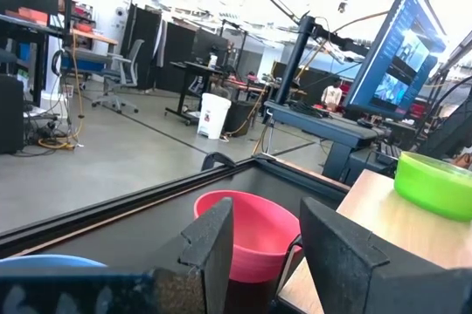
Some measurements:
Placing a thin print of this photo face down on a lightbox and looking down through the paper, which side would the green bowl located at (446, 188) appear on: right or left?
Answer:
Left
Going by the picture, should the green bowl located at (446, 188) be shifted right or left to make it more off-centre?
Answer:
Right
